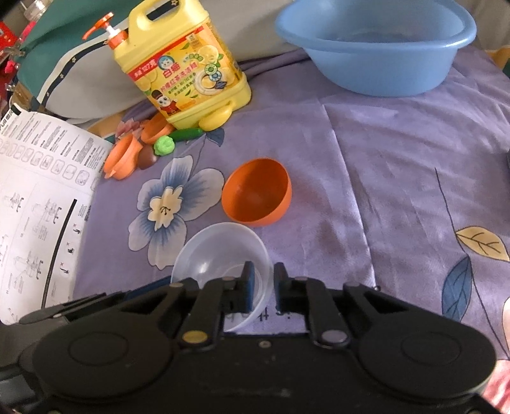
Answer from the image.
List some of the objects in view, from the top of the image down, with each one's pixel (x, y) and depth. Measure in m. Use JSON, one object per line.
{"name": "yellow detergent bottle", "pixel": [178, 59], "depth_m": 0.260}
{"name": "yellow toy fruit", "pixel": [214, 120], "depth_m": 0.333}
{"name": "orange toy", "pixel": [158, 126], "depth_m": 0.410}
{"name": "green toy vegetable", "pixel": [190, 134], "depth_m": 0.353}
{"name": "green toy vegetable", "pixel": [165, 145], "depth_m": 0.354}
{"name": "brown toy food", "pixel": [147, 158], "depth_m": 0.373}
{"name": "orange toy", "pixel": [121, 161], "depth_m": 0.375}
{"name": "orange bowl", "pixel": [258, 193], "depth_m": 0.235}

